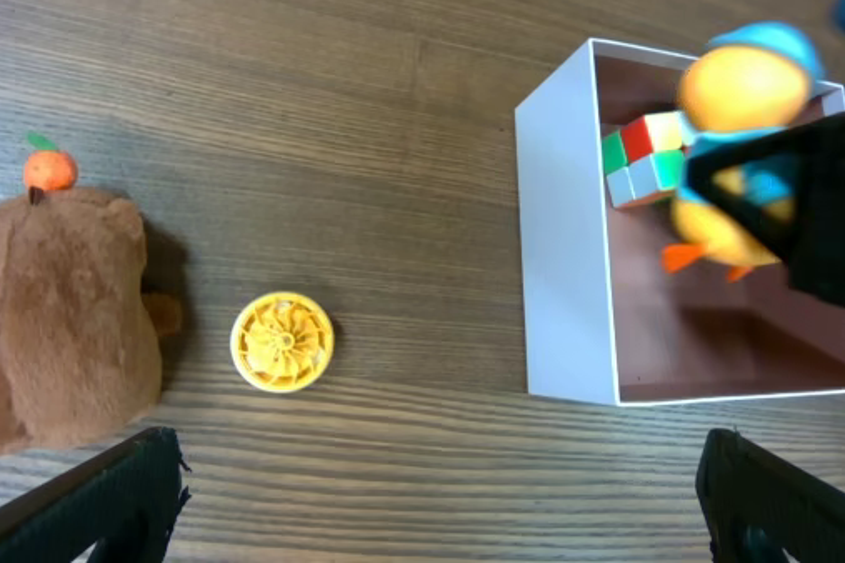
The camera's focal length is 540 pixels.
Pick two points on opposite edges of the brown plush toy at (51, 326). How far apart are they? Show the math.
Physical span ~ 10.5 cm
Endpoints: (51, 192), (51, 447)
Span in pixels = 447 - 192 = 255 px
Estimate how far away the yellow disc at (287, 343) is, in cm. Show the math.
Physical span ~ 5.0 cm
Endpoints: (230, 343), (332, 343)
Span in pixels = 332 - 230 = 102 px
Depth = focal length * physical span / span in pixels = 540 * 5.0 / 102 = 26.5 cm
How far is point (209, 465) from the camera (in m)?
0.277
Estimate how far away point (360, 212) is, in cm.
32.4
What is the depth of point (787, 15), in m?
0.474
